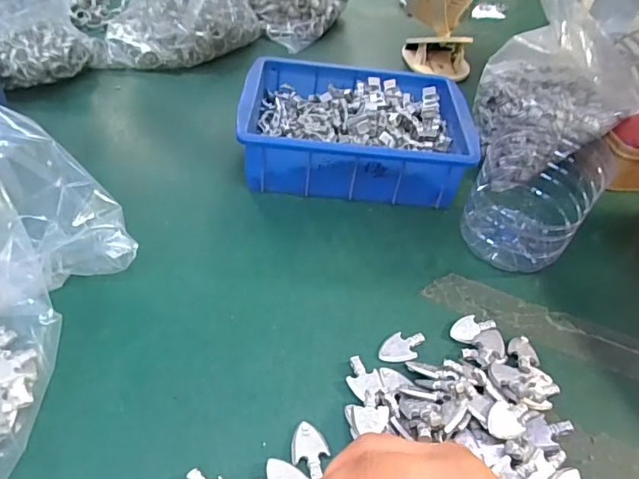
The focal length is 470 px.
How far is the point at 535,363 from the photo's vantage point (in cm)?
37.7

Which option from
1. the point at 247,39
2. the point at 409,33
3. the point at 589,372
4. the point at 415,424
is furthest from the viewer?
the point at 409,33

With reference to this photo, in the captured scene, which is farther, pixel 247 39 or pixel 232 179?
pixel 247 39

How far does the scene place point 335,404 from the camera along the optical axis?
0.343m

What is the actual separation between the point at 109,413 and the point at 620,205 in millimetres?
557

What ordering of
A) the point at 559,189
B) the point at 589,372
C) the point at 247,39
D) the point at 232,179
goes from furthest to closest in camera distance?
the point at 247,39, the point at 232,179, the point at 559,189, the point at 589,372

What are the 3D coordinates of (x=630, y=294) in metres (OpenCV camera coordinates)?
(0.296, 0.053, 0.448)

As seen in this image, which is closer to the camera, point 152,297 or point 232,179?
point 152,297

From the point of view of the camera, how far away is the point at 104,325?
0.370 m

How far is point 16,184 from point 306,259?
265 mm

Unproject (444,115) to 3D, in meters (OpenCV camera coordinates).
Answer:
(0.144, -0.143, 0.543)

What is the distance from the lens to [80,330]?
36.2 cm

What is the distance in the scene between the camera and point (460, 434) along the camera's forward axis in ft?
1.064

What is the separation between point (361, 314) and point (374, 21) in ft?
2.147

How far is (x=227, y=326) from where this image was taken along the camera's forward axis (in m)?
0.383

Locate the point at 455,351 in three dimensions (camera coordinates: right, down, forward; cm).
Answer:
(11.1, 9.1, 38.6)

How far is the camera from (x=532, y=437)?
32.9cm

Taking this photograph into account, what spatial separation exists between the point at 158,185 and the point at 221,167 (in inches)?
2.81

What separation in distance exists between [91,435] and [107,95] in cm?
45.8

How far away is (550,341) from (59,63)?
0.629 m

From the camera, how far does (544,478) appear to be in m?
0.307

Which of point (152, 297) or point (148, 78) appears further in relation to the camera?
point (148, 78)

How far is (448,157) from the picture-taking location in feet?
1.531
